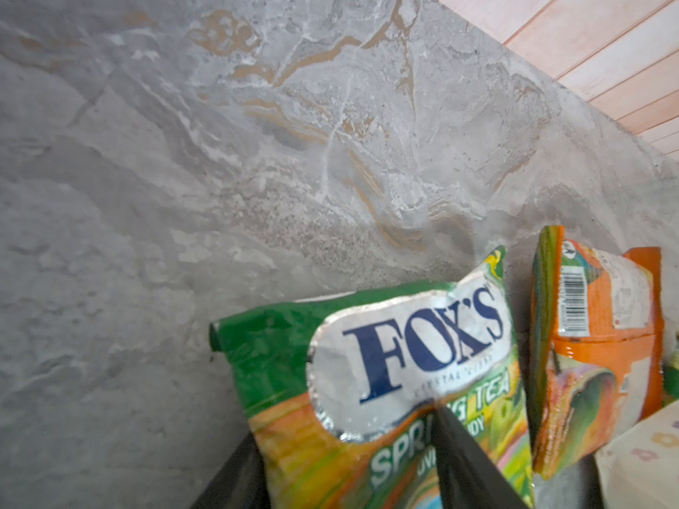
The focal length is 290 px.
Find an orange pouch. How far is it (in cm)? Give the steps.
Location: (595, 334)
Endpoints: (593, 452), (595, 249)
Size in the image = sqrt((595 - 593)**2 + (452 - 249)**2) = 203 px
Real size ~ 11.5 cm
Depth = focal length * real size / size in the image = 290 * 11.5 / 203 = 16.4 cm
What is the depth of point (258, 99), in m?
0.11
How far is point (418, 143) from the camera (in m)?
0.15
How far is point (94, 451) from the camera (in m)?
0.07
